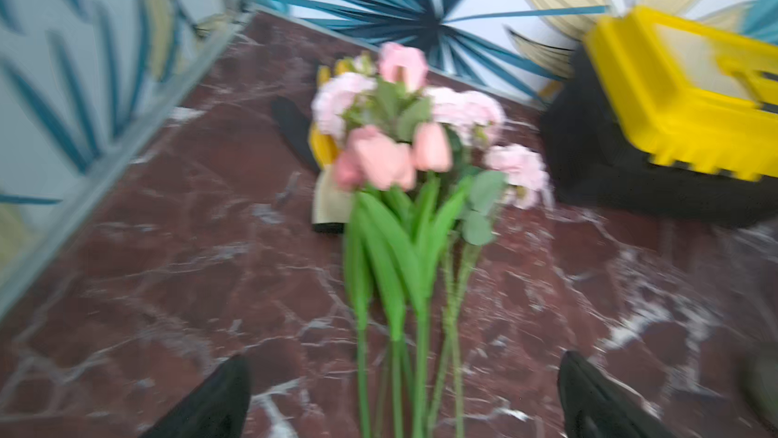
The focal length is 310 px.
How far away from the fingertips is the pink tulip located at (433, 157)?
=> Approximately 20.9 centimeters.
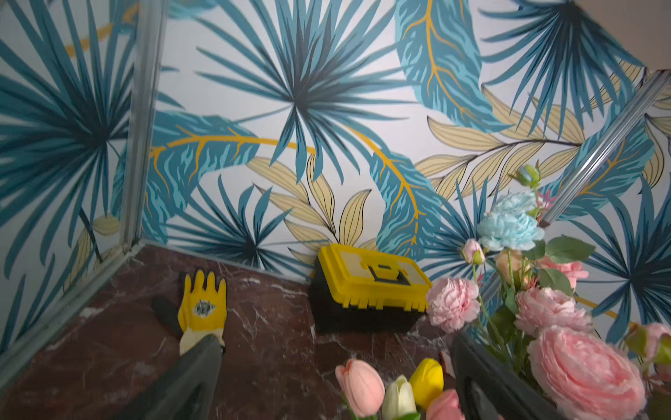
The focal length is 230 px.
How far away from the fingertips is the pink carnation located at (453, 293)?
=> Approximately 26.9 centimeters.
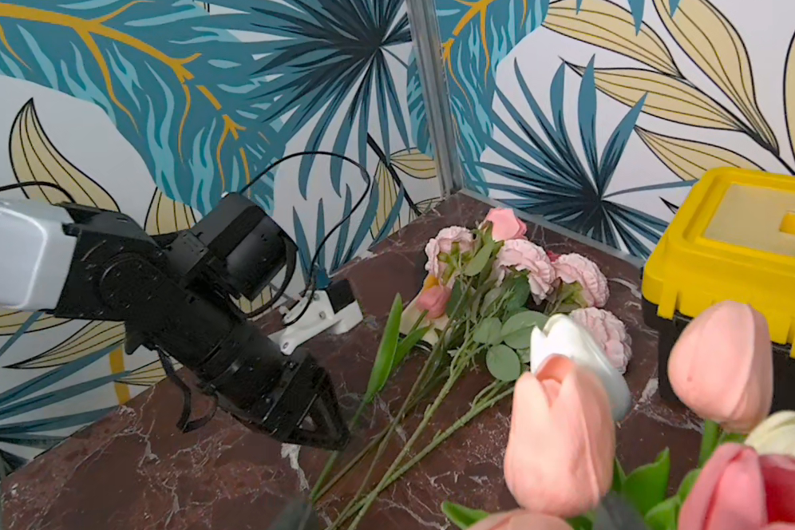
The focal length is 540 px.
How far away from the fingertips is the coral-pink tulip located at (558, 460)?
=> Approximately 7.6 centimeters.
